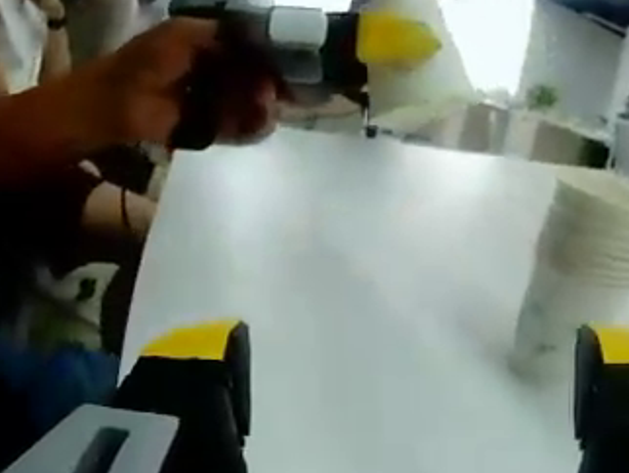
> i need the depth for point (x=247, y=153)
613 mm
> Find the depth of point (x=614, y=94).
5476 mm
> What distance separates point (x=497, y=374) from the camera?
242 mm
> between point (x=547, y=219) and point (x=278, y=212) which is further from camera
point (x=278, y=212)
> Point (x=247, y=153) and point (x=333, y=436): distance?
488 mm
